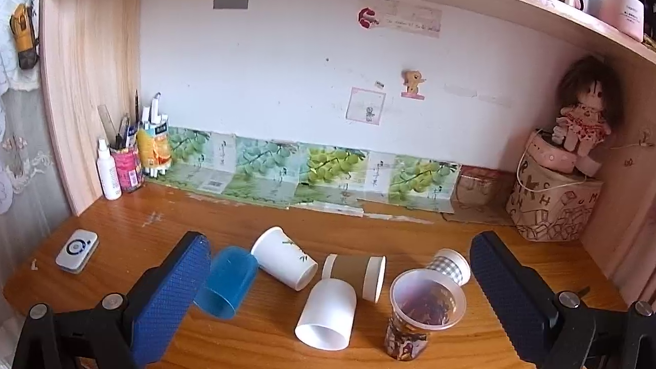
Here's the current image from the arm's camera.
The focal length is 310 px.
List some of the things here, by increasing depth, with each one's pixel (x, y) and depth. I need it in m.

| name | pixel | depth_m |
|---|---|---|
| white paper cup | [325, 321] | 0.325 |
| clear plastic cup | [425, 302] | 0.354 |
| blue plastic cup | [233, 270] | 0.387 |
| brown paper cup | [365, 273] | 0.402 |
| white paper cup | [275, 253] | 0.425 |
| checkered paper cup | [450, 262] | 0.425 |
| doll | [589, 93] | 0.494 |

